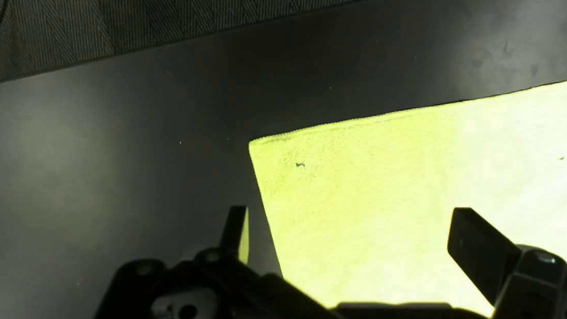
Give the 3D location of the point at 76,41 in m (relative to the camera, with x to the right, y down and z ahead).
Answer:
(-0.610, -0.349, 1.115)

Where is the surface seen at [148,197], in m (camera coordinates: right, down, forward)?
(-0.140, 0.040, 0.389)

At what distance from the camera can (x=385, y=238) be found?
0.419 metres

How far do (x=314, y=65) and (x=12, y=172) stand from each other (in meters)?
0.316

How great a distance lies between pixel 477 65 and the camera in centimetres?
35.1

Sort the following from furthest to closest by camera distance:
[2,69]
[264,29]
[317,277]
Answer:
[2,69] → [317,277] → [264,29]

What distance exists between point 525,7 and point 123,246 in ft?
1.488

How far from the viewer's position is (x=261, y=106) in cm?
35.8

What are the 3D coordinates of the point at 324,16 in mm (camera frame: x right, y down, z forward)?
(35, -124, 331)

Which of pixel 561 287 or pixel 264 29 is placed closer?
pixel 561 287

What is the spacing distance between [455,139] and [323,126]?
13.3 centimetres

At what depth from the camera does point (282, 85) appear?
351mm

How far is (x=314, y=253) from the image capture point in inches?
16.64

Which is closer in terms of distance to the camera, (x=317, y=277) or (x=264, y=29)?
(x=264, y=29)

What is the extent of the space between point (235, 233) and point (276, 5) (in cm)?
108.0

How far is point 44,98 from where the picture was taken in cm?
34.8

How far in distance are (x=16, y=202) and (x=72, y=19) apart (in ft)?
2.950

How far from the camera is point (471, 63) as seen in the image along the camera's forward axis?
0.350m

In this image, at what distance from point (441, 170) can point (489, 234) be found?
0.900 ft

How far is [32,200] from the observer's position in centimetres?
38.6

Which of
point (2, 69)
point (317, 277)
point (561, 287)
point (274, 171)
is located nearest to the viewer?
point (561, 287)

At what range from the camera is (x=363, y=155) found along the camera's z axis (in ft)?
1.250

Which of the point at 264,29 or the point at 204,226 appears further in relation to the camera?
the point at 204,226
